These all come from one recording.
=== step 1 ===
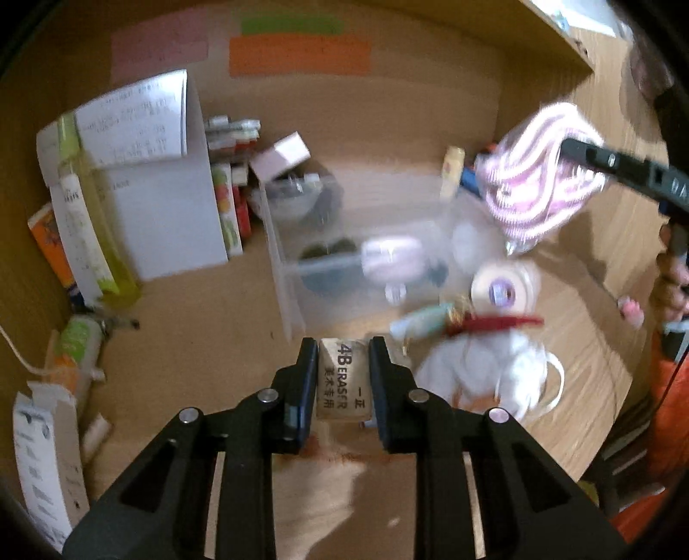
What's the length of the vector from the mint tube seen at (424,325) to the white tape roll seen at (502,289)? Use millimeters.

83

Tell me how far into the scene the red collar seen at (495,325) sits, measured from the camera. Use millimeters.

167

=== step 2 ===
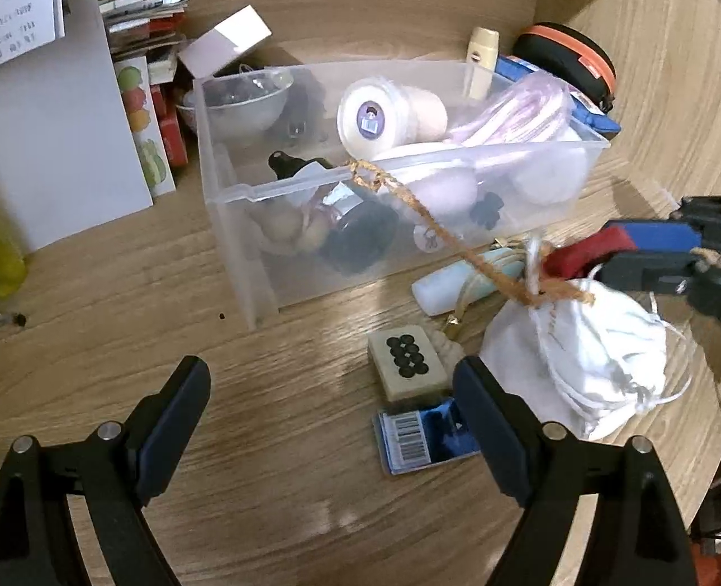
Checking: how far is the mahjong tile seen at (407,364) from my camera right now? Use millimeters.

132

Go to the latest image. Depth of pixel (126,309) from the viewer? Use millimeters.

158

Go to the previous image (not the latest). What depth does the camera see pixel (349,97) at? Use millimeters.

335

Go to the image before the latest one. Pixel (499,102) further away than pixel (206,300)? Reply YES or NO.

YES

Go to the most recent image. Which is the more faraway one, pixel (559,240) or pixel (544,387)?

pixel (559,240)

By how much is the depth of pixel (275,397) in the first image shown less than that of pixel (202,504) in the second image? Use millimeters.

30

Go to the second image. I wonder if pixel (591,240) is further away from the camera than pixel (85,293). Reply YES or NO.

NO

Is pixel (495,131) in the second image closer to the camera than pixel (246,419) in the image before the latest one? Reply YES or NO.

NO

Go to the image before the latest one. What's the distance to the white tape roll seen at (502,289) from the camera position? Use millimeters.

214

